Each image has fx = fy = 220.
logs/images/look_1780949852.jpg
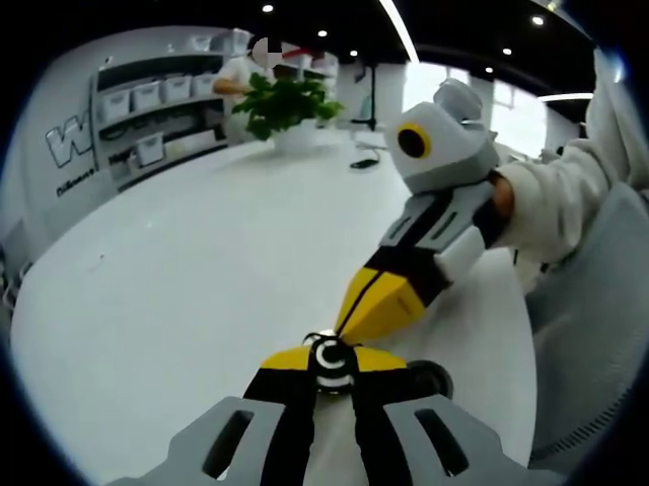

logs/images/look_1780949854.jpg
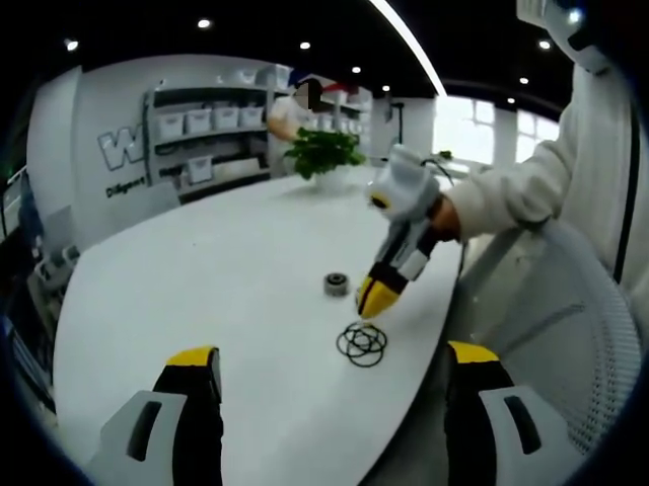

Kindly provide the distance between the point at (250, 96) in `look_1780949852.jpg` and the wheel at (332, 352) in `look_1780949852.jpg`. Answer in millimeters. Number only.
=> 737
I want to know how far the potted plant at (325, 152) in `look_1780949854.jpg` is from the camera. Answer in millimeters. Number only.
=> 838
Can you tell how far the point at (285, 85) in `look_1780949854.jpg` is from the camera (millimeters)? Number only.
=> 2325
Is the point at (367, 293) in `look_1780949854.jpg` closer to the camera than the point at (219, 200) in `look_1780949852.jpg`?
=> yes
